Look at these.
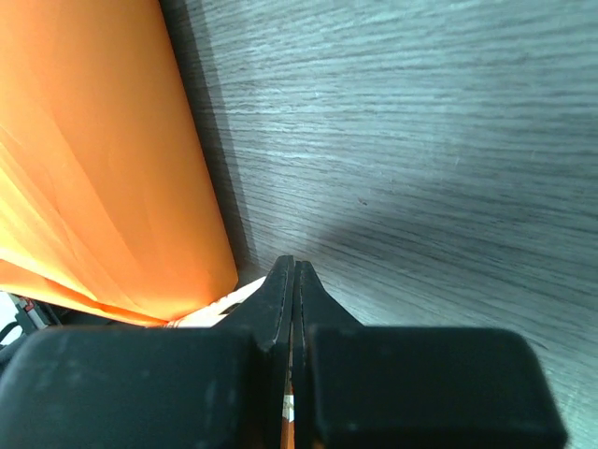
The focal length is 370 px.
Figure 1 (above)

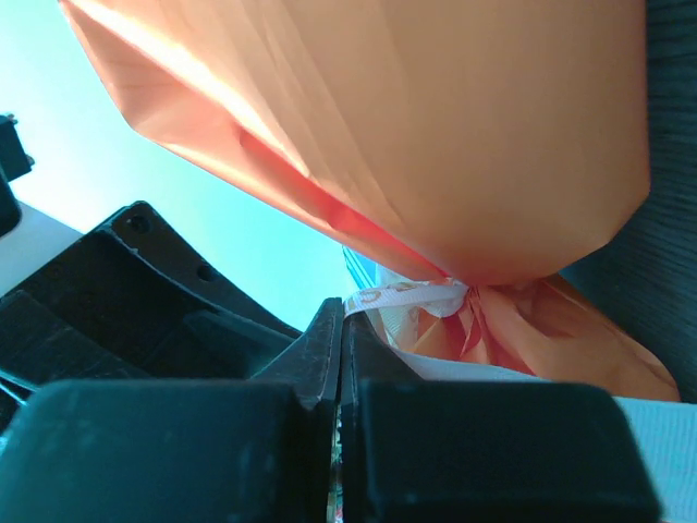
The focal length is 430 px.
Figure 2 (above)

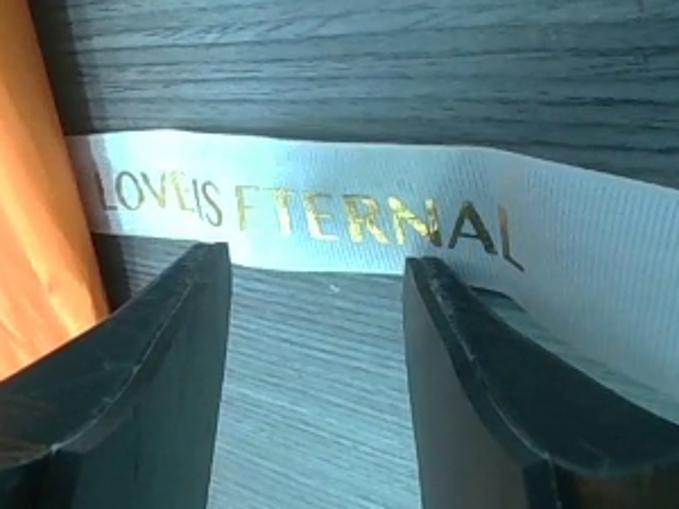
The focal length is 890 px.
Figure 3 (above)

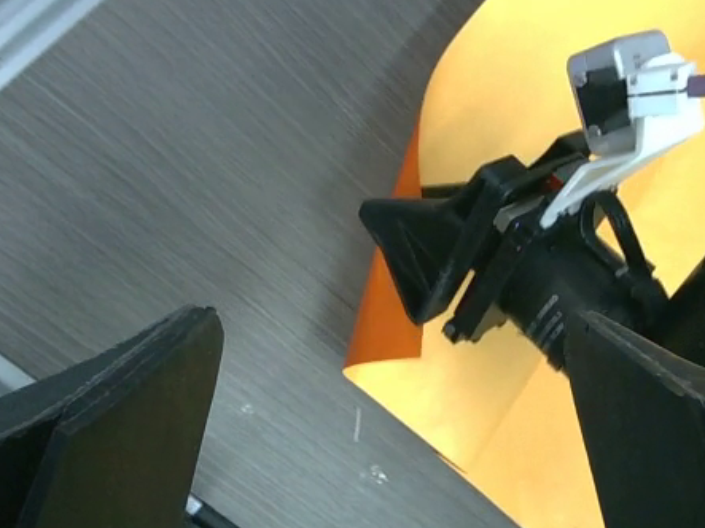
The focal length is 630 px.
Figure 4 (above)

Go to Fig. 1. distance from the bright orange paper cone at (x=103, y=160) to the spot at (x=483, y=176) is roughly 137 mm
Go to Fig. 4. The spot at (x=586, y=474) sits 488 mm from the camera.
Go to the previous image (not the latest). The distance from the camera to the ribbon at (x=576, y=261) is 130 mm.
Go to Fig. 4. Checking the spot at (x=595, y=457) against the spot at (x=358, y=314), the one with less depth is the spot at (x=595, y=457).
